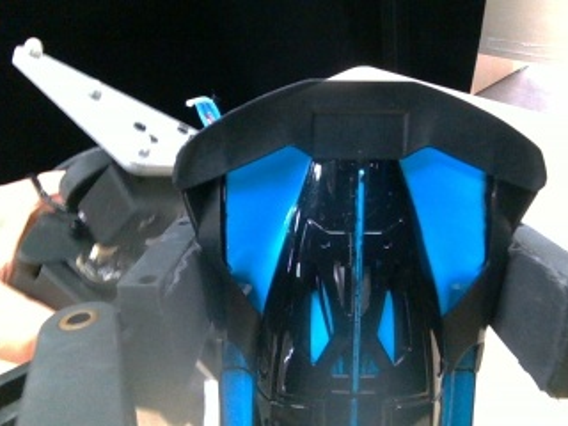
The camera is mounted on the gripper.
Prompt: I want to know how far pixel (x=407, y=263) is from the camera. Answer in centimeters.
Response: Seen from the camera, pixel (x=407, y=263) lies at a depth of 7.2 centimeters.

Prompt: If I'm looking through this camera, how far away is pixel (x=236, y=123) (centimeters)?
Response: Relative to the camera, pixel (x=236, y=123) sits at a depth of 6.7 centimeters.

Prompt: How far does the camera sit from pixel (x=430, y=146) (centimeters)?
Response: From the lens, pixel (x=430, y=146) is about 6.5 centimeters away.

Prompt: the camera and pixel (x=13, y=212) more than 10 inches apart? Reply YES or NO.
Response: NO.

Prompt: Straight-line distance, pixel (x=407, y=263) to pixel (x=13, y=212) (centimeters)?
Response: Measured point to point, pixel (x=407, y=263) and pixel (x=13, y=212) are 16.1 centimeters apart.

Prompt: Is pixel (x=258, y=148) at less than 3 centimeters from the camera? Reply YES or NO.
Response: NO.

